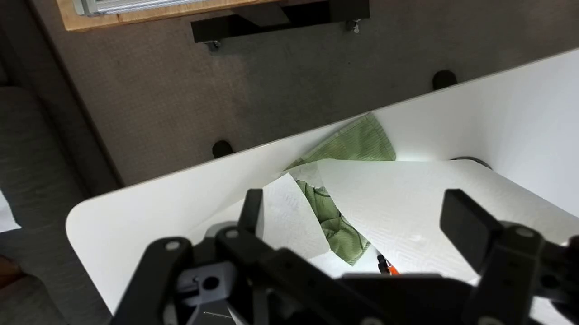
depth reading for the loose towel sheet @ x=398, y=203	48 cm
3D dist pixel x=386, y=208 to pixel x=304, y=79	98 cm
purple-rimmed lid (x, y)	purple-rimmed lid not visible
